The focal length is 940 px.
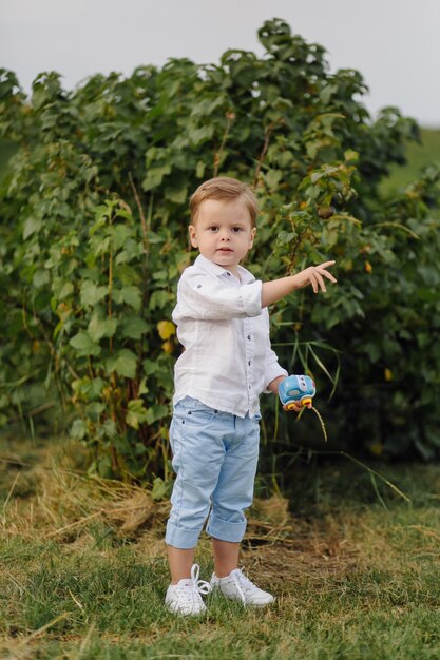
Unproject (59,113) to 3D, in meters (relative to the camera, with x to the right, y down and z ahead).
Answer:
(-0.74, -1.00, 4.32)

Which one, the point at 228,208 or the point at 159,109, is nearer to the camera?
the point at 228,208

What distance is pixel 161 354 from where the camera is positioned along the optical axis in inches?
160

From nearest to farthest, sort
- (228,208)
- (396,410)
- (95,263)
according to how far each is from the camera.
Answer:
(228,208)
(95,263)
(396,410)

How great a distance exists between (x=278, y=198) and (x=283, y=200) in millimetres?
83

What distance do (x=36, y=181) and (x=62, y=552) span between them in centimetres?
189

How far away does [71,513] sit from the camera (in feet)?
13.1

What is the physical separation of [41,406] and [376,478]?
1.81m

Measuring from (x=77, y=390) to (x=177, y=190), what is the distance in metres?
1.03

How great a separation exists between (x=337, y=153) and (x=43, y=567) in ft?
8.00

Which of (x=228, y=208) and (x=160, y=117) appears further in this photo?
(x=160, y=117)

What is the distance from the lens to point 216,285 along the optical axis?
9.45 feet

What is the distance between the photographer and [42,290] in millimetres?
4422

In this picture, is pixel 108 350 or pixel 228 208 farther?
pixel 108 350

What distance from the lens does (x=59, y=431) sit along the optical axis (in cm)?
557

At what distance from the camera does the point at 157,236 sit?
4051 millimetres

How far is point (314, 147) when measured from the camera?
13.8ft

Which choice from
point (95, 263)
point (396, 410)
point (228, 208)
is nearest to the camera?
point (228, 208)

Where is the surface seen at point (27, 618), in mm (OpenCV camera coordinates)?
(-566, 850, 2770)

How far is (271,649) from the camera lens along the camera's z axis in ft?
8.57

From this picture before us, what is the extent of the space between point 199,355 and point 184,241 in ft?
4.63

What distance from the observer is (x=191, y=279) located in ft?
9.59

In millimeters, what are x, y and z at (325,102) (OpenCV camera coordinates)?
(502, -1082, 4477)
